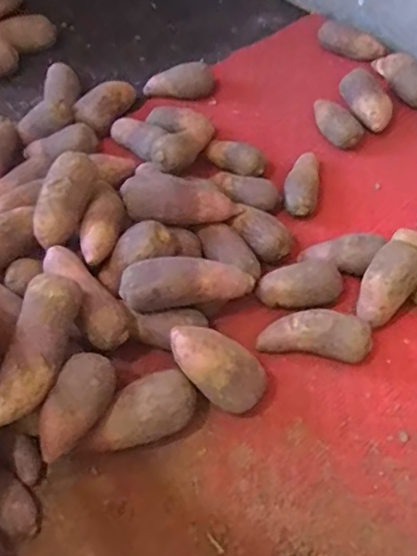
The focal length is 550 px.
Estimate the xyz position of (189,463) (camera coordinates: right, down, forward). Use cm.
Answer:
(-2.5, 24.4, 77.9)

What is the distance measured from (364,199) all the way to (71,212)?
52.7cm

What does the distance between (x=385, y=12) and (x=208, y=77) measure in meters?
0.409

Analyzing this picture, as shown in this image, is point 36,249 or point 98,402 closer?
point 98,402

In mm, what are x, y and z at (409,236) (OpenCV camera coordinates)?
(331, -70, 900)

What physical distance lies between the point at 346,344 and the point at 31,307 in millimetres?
437

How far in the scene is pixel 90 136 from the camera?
1.028 metres

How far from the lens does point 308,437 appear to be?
2.644 feet

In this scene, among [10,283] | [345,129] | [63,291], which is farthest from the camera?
[345,129]

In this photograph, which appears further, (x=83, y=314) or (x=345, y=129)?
(x=345, y=129)

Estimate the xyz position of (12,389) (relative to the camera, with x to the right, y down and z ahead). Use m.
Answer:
(-0.235, 0.131, 0.695)

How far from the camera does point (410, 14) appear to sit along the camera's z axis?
108.1 centimetres

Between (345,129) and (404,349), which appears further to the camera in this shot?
(345,129)

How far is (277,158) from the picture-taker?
1.048 m

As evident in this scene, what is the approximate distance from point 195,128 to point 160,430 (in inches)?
21.42

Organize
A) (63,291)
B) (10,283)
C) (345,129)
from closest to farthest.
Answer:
1. (63,291)
2. (10,283)
3. (345,129)

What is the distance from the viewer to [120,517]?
2.468 ft

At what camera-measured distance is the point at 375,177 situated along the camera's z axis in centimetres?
102.5

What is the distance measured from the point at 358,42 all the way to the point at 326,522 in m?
0.922

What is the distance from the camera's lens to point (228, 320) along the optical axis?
0.894 m

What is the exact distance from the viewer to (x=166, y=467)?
2.544ft

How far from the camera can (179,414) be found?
0.764 m

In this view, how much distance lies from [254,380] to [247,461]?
11.1 cm
